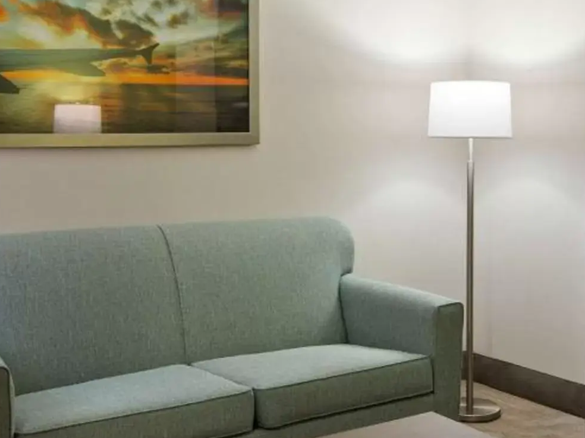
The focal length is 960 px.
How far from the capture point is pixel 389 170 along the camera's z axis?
4430 mm

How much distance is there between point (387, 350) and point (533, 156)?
1.30 m

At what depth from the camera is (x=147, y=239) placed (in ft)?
11.7

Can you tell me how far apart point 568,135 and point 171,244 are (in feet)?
5.86

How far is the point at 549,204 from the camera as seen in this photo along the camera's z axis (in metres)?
4.22

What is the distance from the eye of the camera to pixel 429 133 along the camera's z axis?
4.05 m

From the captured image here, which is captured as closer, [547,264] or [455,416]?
[455,416]

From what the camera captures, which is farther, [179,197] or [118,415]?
[179,197]

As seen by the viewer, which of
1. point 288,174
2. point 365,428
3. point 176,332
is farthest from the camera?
point 288,174

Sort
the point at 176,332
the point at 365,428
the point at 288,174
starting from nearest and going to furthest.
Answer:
the point at 365,428, the point at 176,332, the point at 288,174

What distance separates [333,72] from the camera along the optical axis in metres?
4.25

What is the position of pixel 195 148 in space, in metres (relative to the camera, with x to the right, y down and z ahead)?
(-0.39, -0.28, 3.88)

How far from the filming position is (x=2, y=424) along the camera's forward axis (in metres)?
2.53

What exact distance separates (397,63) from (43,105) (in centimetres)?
169

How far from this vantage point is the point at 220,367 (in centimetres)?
328

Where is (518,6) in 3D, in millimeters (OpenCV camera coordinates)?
(1028, -960, 4366)

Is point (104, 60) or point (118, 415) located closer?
point (118, 415)

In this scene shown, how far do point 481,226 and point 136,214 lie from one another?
174 centimetres

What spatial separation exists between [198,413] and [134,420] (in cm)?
21

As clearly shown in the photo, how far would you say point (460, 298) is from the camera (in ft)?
15.3

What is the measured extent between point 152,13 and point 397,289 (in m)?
1.41

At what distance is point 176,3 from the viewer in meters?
3.79

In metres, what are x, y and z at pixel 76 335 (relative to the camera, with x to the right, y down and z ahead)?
(-0.73, 0.40, 3.28)
